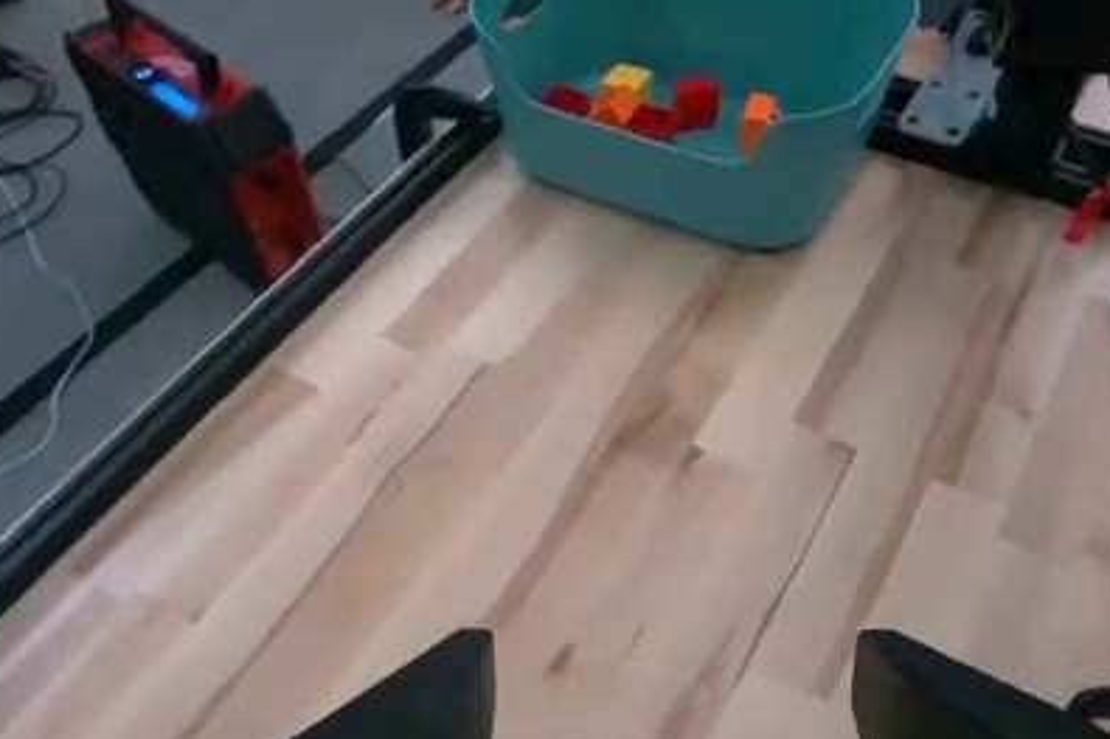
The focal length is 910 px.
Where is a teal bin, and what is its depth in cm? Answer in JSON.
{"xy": [802, 46], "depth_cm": 66.7}
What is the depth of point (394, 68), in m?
2.323
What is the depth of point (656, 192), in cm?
62.3
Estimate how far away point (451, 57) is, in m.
2.348
